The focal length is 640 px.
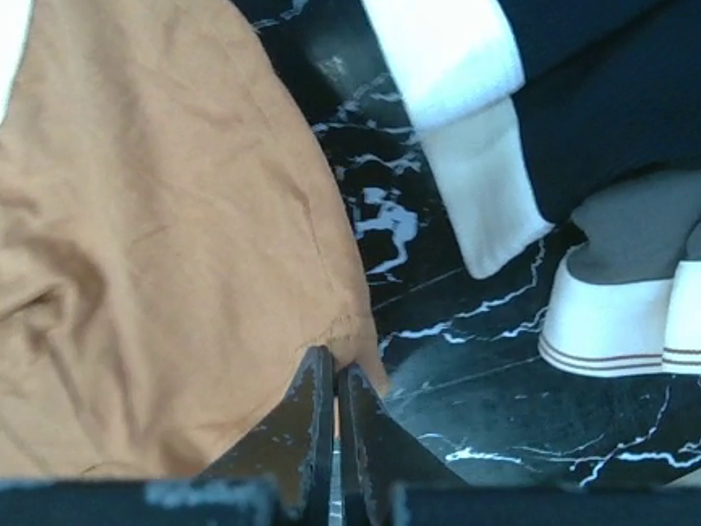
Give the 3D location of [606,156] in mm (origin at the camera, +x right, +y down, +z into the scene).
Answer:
(75, -31, 187)

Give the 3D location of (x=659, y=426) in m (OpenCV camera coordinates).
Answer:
(0.110, 0.058, 0.223)

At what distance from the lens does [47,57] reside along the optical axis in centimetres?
23.2

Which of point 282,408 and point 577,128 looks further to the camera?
point 577,128

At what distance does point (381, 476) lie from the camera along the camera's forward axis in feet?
0.266

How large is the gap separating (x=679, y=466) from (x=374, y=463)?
187 millimetres

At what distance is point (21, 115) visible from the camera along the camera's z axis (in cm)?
24.3

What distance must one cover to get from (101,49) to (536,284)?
0.566 ft

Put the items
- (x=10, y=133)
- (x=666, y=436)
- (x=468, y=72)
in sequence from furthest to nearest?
(x=10, y=133) > (x=666, y=436) > (x=468, y=72)

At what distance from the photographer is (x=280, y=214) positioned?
0.209 m

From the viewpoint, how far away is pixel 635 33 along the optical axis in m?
0.184

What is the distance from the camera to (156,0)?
202 millimetres

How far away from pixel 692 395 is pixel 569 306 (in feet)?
0.208

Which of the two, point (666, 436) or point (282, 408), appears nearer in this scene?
point (282, 408)

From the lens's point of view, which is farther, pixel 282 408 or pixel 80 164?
pixel 80 164

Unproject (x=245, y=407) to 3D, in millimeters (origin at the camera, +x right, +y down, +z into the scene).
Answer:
(-37, 51, 223)

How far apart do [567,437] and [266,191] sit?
0.140m

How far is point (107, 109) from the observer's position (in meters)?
0.224

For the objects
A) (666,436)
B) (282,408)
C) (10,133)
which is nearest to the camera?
(282,408)

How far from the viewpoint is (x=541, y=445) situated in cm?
23.2

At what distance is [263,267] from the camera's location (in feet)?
0.704

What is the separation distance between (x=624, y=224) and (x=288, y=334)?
4.33 inches

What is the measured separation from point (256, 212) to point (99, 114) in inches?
2.73
